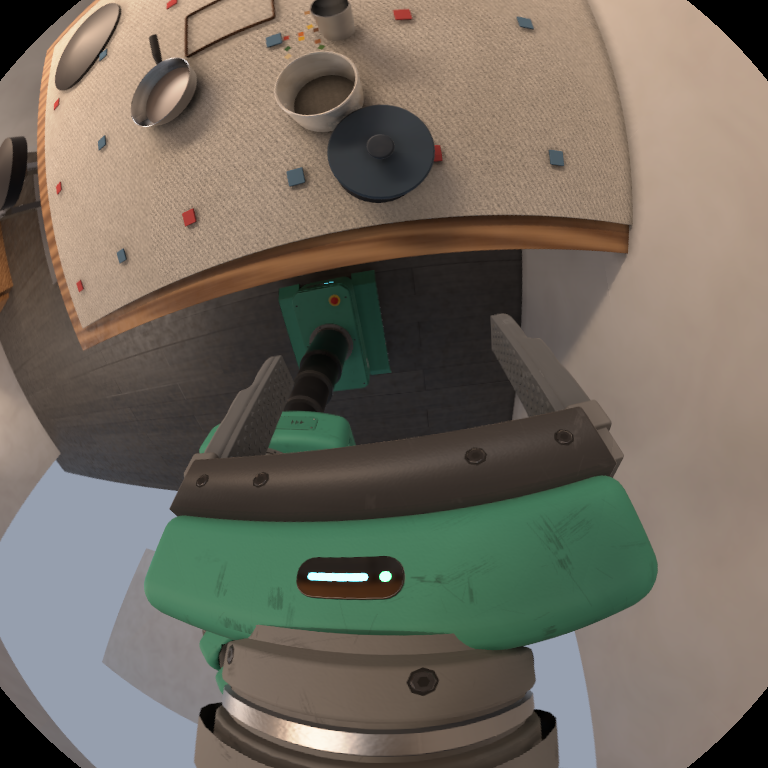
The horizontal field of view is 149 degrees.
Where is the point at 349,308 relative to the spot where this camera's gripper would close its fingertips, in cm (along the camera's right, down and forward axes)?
(-14.4, -29.6, 103.9)

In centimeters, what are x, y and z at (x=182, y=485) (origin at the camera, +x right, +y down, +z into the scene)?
(-5.8, 2.9, 6.8)

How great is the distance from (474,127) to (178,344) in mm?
1880

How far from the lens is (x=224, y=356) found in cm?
158.6

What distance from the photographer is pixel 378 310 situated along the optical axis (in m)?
1.30

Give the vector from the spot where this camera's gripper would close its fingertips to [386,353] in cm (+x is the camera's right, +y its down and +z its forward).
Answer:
(1.1, -13.0, 126.8)

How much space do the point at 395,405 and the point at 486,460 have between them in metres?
1.69

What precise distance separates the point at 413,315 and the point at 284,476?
144.0 cm

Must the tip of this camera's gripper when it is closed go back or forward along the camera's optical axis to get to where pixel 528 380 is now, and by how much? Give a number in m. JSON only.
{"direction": "back", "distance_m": 0.052}

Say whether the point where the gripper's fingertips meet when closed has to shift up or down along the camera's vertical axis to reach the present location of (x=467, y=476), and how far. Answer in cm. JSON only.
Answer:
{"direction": "down", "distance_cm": 3.6}

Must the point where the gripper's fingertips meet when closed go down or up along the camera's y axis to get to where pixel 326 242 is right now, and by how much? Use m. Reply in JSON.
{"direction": "up", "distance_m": 0.288}

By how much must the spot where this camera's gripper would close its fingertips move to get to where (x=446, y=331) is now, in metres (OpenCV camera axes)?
(0.323, -0.254, 1.336)

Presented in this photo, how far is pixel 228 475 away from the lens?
0.07 m

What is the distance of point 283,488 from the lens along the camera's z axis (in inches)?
2.44

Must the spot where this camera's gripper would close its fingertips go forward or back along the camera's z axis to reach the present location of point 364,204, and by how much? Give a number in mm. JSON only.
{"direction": "forward", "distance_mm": 370}

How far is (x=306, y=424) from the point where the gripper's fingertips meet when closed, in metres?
0.47

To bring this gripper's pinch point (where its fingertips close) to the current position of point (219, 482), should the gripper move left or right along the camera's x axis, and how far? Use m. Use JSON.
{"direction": "left", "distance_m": 0.044}

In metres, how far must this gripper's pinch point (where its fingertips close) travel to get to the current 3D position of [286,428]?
0.48

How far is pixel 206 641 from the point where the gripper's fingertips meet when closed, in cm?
45.8

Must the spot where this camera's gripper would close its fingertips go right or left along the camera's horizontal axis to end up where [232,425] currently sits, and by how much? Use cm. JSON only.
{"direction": "left", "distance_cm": 6.2}
